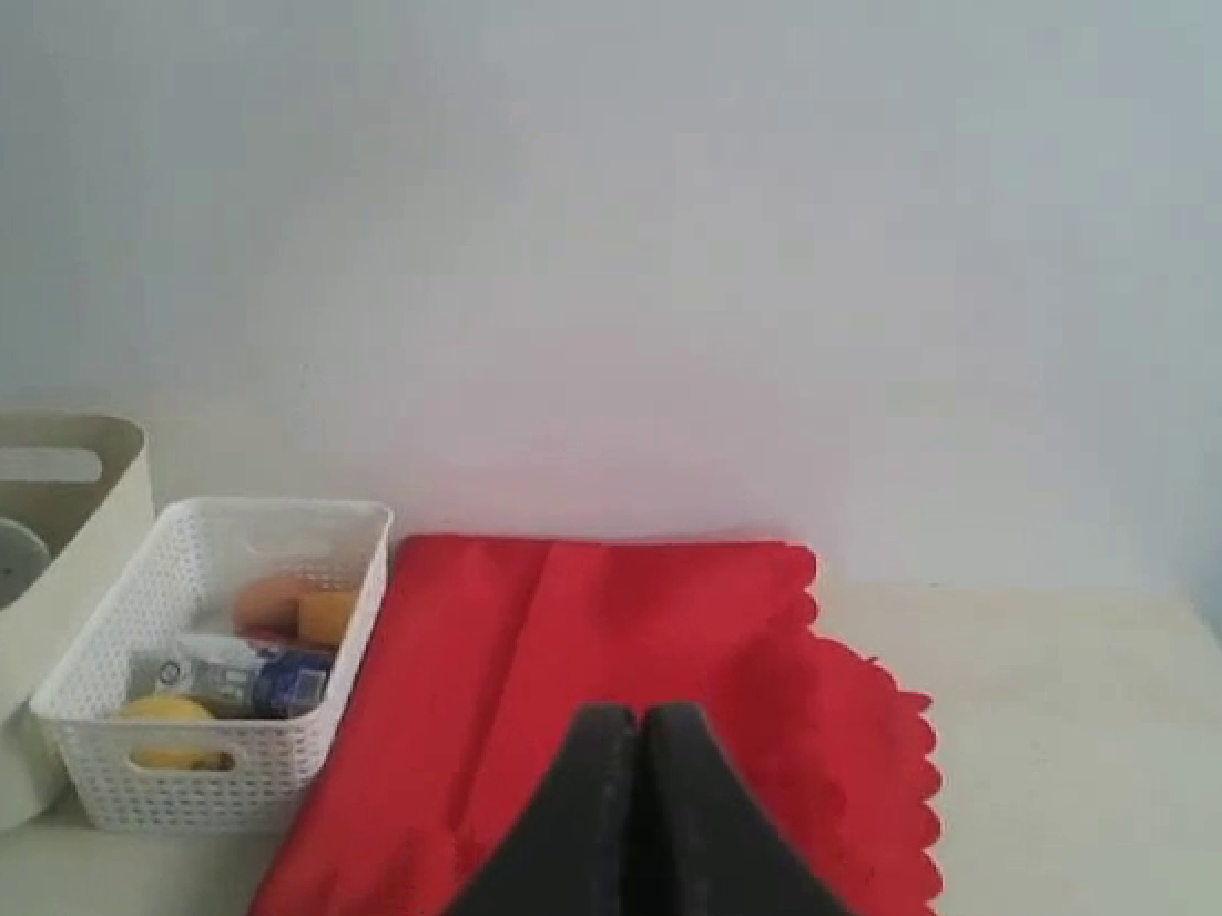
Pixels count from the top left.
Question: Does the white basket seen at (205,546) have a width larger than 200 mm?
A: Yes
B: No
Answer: B

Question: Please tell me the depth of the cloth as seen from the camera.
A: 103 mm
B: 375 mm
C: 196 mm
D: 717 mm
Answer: D

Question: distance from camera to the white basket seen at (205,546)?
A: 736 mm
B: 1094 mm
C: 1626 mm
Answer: A

